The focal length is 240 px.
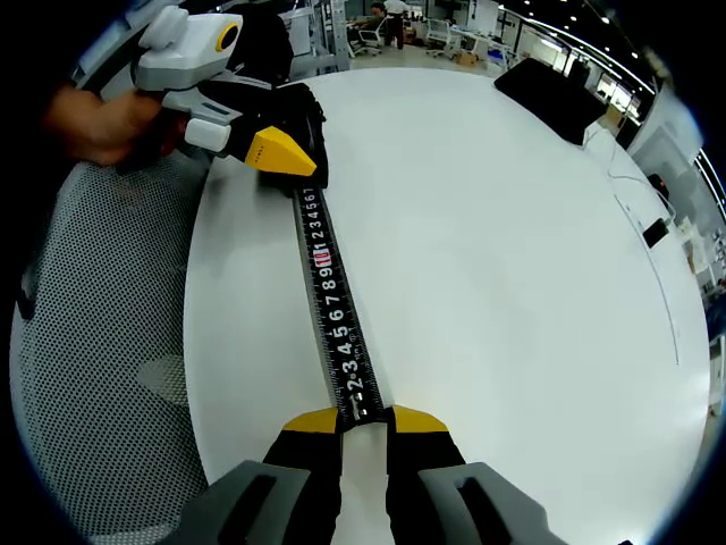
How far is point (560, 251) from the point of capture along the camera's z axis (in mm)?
165

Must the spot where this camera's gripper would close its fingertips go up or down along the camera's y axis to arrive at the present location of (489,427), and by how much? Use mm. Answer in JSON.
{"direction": "down", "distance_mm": 26}

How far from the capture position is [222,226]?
18.4 centimetres

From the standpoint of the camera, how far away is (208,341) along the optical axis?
0.144m

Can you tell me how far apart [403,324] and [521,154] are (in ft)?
0.866

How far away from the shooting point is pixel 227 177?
212 mm

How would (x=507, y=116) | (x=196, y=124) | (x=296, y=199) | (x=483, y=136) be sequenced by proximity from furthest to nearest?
(x=507, y=116) → (x=483, y=136) → (x=296, y=199) → (x=196, y=124)

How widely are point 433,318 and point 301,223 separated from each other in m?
0.112

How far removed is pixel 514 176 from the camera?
0.657 feet

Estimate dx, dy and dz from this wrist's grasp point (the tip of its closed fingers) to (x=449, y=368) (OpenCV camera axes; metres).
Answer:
(0.047, -0.013, 0.009)

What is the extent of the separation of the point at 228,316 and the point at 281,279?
0.048 m

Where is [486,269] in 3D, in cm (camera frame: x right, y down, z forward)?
(8.8, -1.4, 15.9)

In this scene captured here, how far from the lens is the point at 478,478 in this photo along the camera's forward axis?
4.4 cm

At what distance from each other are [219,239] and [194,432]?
159mm

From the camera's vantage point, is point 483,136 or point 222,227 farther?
point 483,136

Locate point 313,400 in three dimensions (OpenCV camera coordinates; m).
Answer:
(-0.031, 0.066, 0.130)

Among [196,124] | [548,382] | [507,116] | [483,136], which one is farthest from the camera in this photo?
[507,116]

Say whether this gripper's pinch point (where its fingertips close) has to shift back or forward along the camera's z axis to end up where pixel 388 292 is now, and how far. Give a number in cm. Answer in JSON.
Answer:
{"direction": "forward", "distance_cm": 2.9}

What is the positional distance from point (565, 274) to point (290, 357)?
0.228 meters

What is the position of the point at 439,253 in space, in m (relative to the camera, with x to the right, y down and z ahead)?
(0.053, -0.025, 0.165)

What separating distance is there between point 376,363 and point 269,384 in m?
0.068

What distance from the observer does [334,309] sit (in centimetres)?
12.9

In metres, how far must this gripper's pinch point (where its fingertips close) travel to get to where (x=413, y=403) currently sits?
0.025

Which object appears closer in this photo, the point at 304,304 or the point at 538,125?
the point at 304,304

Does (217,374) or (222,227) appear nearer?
(217,374)

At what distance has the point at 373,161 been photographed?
205 millimetres

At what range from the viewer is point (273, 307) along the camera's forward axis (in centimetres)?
15.3
